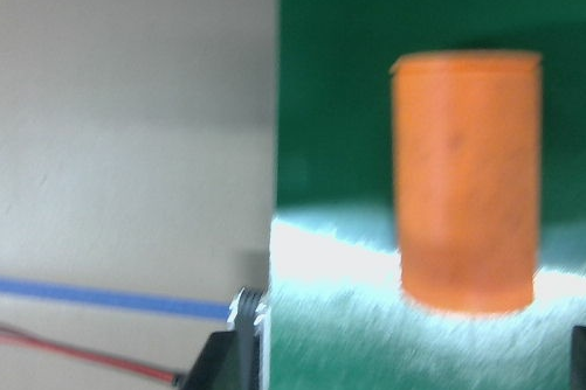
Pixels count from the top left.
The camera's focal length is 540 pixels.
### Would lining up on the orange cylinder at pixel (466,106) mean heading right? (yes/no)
Yes

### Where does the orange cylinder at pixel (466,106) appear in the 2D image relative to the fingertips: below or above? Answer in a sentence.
In the 2D image, the orange cylinder at pixel (466,106) is above the fingertips.

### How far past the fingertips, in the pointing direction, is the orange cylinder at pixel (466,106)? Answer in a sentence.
The forward distance from the fingertips along the gripper's axis to the orange cylinder at pixel (466,106) is 1 cm.

